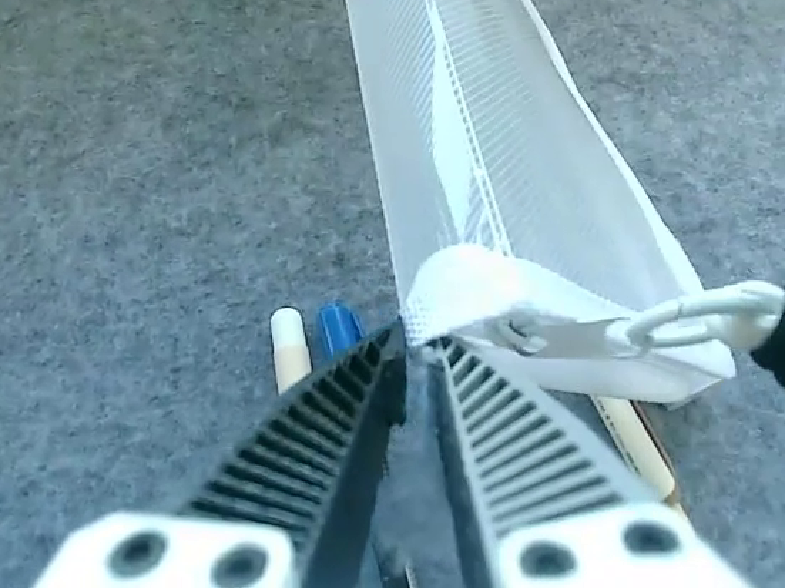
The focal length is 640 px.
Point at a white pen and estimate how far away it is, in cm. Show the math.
Location: (289, 346)
Endpoints: (272, 351), (306, 347)
Size in the image = sqrt((306 - 272)**2 + (351 - 347)**2) = 34 px
True size ~ 1.2 cm
Distance = focal length * true size / size in the image = 640 * 1.2 / 34 = 22.6 cm
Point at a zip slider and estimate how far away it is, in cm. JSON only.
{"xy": [520, 329], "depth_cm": 12.4}
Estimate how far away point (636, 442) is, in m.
0.211
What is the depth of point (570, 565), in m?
0.072
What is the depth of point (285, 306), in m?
0.239
